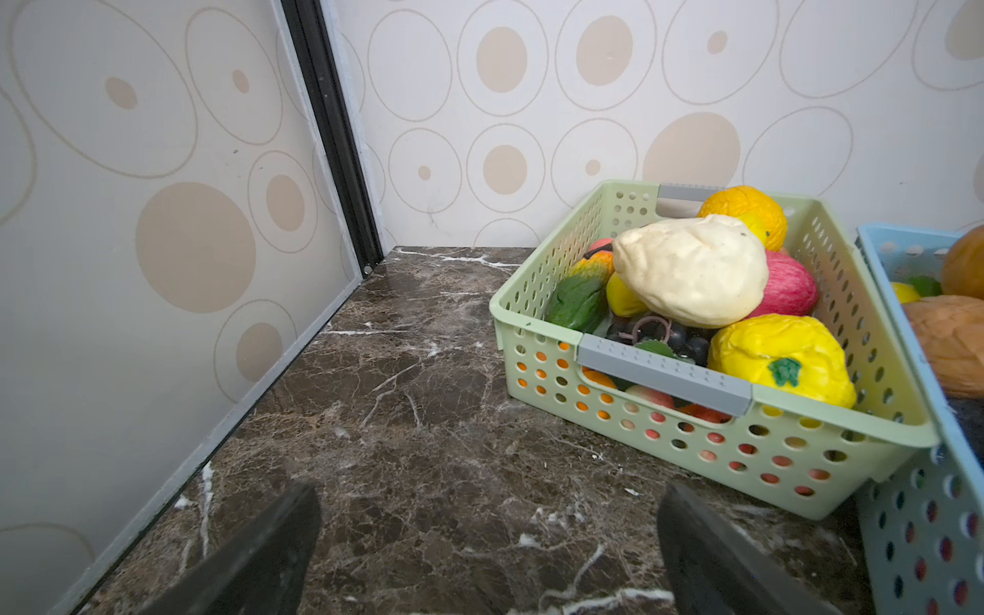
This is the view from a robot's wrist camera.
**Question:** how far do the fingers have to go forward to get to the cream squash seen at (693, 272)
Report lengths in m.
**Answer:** Approximately 0.121 meters

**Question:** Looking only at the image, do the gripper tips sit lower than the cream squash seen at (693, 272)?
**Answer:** Yes

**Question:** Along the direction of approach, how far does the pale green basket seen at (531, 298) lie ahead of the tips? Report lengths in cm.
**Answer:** Approximately 19.1 centimeters

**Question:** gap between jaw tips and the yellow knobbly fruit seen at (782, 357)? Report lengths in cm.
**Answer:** Approximately 17.9 centimeters

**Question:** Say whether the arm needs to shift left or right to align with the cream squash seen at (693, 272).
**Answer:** Right

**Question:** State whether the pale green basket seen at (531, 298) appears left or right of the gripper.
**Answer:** Right

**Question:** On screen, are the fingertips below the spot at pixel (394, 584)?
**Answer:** No

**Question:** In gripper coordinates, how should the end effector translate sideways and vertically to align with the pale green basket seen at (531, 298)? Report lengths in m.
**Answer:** Right 0.039 meters / down 0.030 meters

